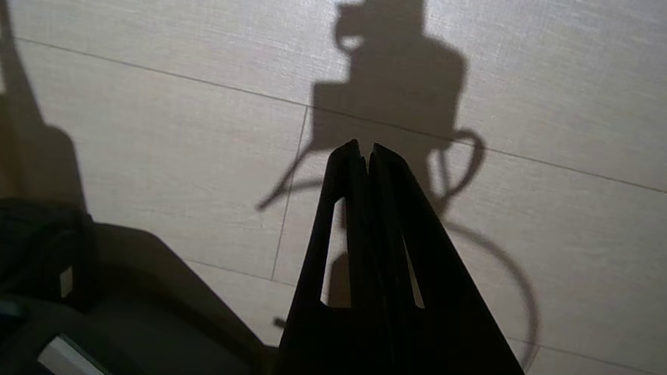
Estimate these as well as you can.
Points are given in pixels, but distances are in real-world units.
The spot at pixel x=466, y=150 lies at a distance from the spot at pixel x=511, y=201 of about 6.8 cm.
The spot at pixel x=511, y=201 lies at roughly 46.5 cm from the camera.
In this image, the depth of the spot at pixel x=595, y=77 is roughly 41.2 cm.
The spot at pixel x=377, y=86 sits 43.4 cm from the camera.
From the camera's viewpoint, the farther of the spot at pixel x=290, y=129 and the spot at pixel x=148, y=263 is the spot at pixel x=148, y=263.
The depth of the spot at pixel x=466, y=150 is 44.9 cm.
Along the camera's viewing axis, the spot at pixel x=121, y=173 is 49.2 cm out.
